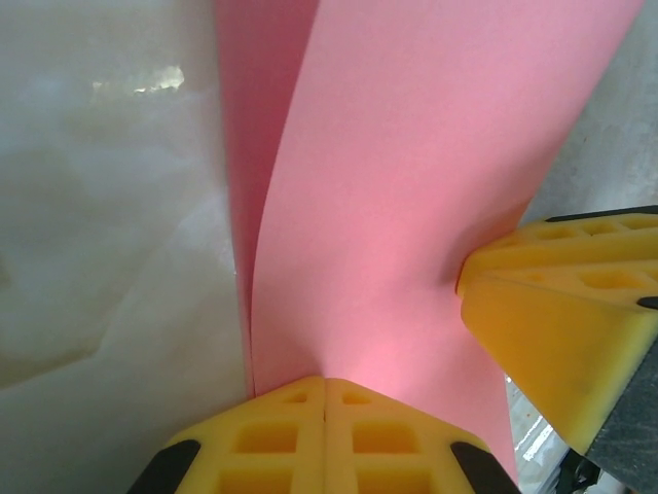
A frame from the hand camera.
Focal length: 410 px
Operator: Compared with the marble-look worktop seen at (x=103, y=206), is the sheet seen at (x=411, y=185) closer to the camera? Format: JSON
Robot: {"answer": false}
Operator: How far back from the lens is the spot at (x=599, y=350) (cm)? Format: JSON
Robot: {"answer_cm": 6.9}
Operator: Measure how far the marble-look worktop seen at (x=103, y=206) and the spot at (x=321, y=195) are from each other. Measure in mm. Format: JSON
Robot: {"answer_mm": 37}
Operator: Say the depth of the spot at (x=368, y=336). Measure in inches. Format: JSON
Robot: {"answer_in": 3.9}
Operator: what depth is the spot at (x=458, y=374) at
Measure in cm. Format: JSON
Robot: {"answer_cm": 13.8}
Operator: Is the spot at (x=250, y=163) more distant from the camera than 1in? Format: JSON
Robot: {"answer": true}
